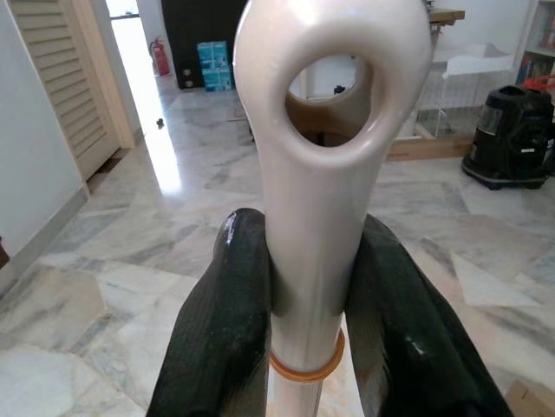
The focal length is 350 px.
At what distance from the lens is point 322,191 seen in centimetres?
6.2

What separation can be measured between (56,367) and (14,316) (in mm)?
310

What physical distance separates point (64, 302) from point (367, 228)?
133.8 centimetres

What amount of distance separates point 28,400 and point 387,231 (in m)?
1.143

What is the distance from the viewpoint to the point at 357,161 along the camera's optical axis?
0.061 metres

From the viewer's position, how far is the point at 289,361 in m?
0.102

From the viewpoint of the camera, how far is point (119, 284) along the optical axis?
1.214 m

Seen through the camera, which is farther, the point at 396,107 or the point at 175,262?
the point at 175,262

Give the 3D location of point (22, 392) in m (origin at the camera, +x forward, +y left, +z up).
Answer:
(0.907, 0.662, -0.471)

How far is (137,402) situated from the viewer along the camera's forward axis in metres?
0.864

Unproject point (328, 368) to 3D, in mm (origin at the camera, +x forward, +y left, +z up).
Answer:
(106, -14, -48)

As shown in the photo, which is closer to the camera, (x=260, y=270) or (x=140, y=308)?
(x=260, y=270)

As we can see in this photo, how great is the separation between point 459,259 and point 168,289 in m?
0.987

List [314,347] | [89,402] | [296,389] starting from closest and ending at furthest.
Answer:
[314,347]
[296,389]
[89,402]

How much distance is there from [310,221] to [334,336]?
4.6 cm

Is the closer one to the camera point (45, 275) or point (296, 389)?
point (296, 389)

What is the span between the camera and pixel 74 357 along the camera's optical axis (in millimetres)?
981

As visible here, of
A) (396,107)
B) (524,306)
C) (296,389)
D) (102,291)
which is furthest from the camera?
(102,291)

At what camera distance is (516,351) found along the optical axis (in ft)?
2.980

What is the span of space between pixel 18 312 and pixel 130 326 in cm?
40.6

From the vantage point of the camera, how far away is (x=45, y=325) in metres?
1.086

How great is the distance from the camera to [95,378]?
92.4cm

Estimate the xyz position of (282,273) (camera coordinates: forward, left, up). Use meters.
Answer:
(0.079, 0.000, -0.014)
